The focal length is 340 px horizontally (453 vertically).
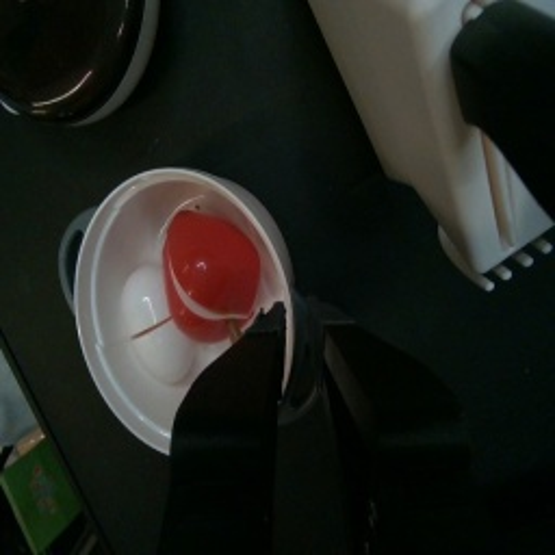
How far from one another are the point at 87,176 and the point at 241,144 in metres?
0.085

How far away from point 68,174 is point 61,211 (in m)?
0.016

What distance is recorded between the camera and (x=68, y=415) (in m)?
0.204

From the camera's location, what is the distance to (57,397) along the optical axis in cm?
20.3

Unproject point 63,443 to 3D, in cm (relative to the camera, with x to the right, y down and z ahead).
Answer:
(-13.3, 7.8, 20.8)

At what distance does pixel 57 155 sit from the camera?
17.9 centimetres

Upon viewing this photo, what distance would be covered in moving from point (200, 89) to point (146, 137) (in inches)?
1.32

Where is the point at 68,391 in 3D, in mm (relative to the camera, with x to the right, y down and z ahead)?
(-126, 52, 201)

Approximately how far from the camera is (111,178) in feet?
0.579

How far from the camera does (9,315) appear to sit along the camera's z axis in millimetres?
199

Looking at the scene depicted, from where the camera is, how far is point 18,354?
0.665 feet

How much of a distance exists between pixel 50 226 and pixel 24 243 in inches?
0.76

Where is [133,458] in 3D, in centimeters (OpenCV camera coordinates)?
(-8.7, 8.2, 20.2)

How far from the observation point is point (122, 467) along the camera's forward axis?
20.4cm

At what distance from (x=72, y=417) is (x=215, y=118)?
0.159 meters

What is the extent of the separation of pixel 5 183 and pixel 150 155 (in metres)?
0.088

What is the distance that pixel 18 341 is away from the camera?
0.660 feet

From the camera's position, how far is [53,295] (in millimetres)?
193
